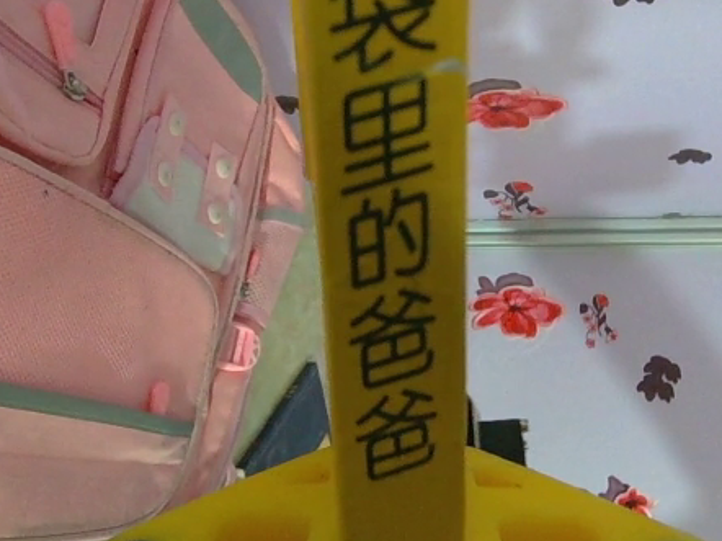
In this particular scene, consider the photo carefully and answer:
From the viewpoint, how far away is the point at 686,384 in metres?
0.74

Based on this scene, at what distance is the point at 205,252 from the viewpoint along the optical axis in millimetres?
406

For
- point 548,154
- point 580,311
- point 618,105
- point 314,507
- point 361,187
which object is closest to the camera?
point 361,187

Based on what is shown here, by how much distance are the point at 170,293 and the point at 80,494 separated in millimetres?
114

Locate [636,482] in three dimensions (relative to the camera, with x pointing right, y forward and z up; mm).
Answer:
(317, 731, -244)

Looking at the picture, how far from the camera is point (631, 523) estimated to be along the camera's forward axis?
0.07 m

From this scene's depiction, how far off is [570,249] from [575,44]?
1.255 ft

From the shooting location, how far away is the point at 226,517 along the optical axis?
0.07 meters

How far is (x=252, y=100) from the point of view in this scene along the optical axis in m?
0.46

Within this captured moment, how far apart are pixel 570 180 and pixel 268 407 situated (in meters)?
0.41

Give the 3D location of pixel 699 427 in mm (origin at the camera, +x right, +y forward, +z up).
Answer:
(393, 728, -182)

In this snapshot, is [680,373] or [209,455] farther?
[680,373]

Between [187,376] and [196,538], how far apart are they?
0.34 metres

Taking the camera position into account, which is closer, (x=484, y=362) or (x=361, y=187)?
(x=361, y=187)

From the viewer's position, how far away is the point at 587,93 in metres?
0.56

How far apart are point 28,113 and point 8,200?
0.04 metres

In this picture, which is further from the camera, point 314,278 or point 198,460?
point 314,278

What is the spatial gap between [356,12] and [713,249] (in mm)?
861

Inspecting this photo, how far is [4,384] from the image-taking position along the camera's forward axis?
26.6cm

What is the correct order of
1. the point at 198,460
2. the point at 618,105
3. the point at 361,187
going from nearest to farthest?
the point at 361,187 → the point at 198,460 → the point at 618,105

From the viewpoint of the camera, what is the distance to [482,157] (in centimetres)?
68.8

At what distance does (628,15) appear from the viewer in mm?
459

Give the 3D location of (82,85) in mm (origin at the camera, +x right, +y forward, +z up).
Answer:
(-132, 308, 88)
